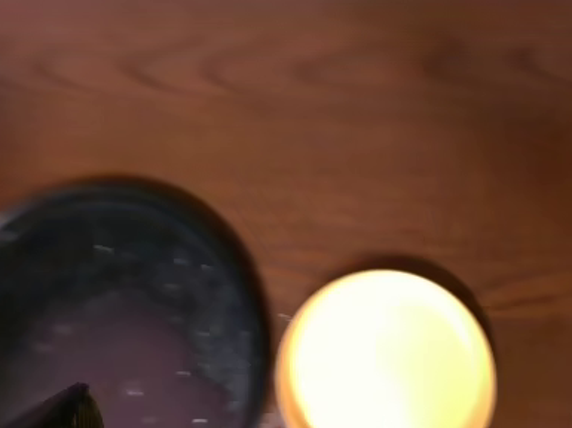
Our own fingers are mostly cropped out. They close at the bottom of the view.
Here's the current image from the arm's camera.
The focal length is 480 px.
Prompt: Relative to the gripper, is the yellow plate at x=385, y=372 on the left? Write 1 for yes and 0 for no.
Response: 0

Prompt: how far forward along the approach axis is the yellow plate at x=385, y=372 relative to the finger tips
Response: 280 millimetres.

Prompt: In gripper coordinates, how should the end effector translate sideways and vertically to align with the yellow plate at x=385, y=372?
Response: Right: 54 millimetres; down: 224 millimetres.

